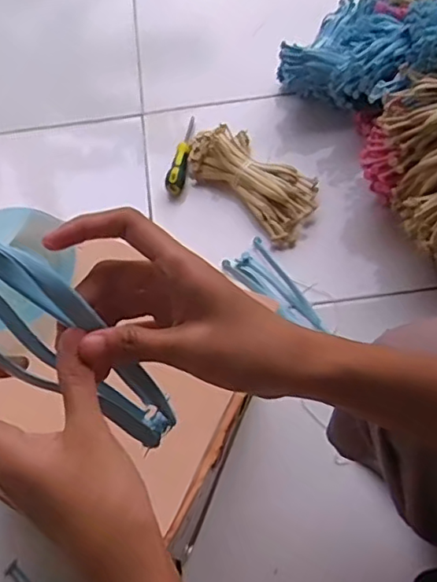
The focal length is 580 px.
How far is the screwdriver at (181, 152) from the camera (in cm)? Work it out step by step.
Edges: (191, 116), (171, 197)
Actual size across the view ≈ 13.5 cm
Size in pixels = √((191 − 171)² + (197 − 116)²) = 83 px
Depth = focal length × actual size ÷ size in pixels = 580 × 13.5 ÷ 83 = 94.3 cm
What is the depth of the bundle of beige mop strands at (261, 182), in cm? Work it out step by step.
Edges: (192, 140), (309, 219)
Actual size across the view ≈ 21.7 cm
Size in pixels = √((309 − 192)² + (219 − 140)²) = 141 px
Depth = focal length × actual size ÷ size in pixels = 580 × 21.7 ÷ 141 = 89.3 cm
